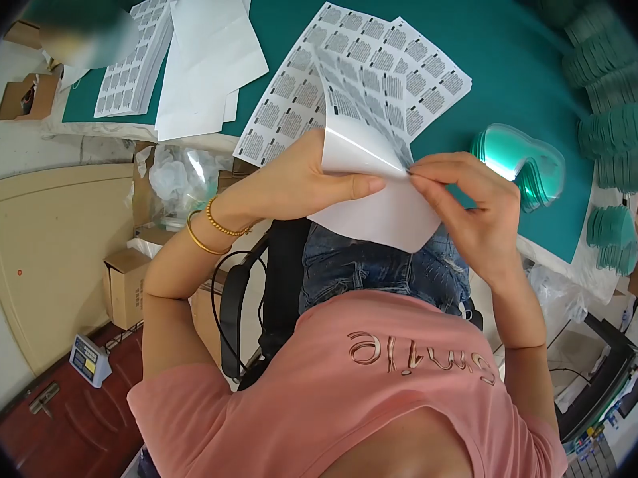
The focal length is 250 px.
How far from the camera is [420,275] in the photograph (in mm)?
367

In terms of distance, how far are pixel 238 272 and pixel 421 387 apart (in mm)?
408

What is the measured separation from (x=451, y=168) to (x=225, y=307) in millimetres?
457

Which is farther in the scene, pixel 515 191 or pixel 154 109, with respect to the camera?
pixel 154 109

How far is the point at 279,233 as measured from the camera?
0.584 metres

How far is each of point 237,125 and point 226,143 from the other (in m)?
0.033

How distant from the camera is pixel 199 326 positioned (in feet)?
3.445

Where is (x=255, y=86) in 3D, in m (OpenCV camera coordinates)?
(-0.085, -0.206, 0.277)

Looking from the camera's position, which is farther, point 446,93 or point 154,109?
point 154,109

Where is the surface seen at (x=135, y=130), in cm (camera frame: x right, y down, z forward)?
(-31.9, -19.1, 31.0)

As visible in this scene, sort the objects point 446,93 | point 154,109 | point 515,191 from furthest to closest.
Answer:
1. point 154,109
2. point 446,93
3. point 515,191

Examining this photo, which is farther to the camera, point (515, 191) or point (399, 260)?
point (399, 260)

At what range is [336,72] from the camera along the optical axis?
200 mm

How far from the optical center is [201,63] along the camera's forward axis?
26.7cm

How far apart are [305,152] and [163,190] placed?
768 millimetres

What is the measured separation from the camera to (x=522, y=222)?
276 mm

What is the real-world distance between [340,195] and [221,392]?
0.629ft

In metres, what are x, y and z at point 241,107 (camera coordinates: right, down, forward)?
(-0.104, -0.178, 0.287)

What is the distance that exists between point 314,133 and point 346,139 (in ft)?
0.078

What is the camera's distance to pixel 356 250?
17.35 inches

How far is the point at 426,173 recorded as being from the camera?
168 millimetres

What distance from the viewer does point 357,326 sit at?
20.0 cm

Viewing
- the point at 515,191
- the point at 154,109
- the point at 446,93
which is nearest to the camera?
the point at 515,191
